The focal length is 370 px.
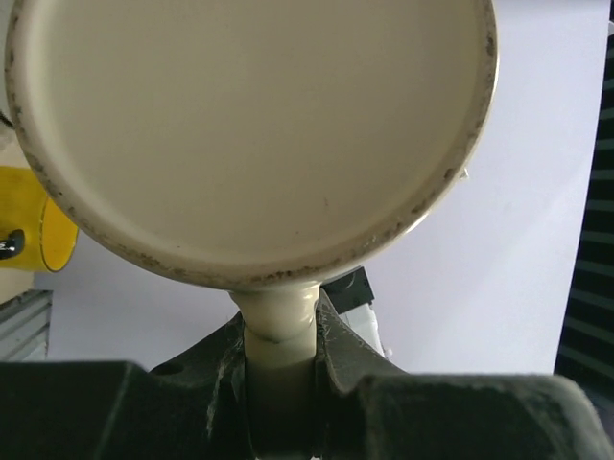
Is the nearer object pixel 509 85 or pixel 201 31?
pixel 201 31

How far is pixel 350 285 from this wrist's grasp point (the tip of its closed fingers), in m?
0.166

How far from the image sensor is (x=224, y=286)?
2.88 inches

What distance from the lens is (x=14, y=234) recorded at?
0.269 metres

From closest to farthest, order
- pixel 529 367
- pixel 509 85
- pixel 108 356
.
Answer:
1. pixel 108 356
2. pixel 509 85
3. pixel 529 367

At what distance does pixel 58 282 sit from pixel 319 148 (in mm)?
578

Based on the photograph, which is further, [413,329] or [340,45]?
[413,329]

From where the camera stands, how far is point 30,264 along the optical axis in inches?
11.47

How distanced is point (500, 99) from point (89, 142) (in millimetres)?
745

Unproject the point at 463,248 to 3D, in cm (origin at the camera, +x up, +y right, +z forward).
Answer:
(-2.8, 27.9, 68.4)

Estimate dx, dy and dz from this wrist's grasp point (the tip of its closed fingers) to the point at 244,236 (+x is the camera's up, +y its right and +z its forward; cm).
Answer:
(2.4, -0.6, -7.1)

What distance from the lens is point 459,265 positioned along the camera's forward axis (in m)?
0.686

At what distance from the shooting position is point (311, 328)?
3.51 inches

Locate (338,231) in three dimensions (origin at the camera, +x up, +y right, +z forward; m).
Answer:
(0.000, 0.005, 0.078)

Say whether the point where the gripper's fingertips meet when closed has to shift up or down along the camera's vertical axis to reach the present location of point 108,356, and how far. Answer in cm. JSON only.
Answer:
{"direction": "down", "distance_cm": 15.8}

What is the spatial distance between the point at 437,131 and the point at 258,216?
1.69 inches

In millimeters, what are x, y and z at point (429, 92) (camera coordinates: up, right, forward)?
(31, 26, 82)

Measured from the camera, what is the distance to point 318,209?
0.259 feet

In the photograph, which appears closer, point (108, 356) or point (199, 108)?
point (199, 108)

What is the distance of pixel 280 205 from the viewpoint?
0.260 feet

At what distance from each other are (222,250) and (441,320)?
0.683 metres

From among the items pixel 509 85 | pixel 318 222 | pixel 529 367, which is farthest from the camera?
pixel 529 367

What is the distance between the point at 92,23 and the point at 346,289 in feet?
0.837

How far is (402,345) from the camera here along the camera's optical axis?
67.5cm

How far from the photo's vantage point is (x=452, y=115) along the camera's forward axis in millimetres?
81

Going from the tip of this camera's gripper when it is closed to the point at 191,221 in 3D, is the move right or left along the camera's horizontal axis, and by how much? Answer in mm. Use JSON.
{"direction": "left", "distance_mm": 17}

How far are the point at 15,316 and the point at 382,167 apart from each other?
1.717ft
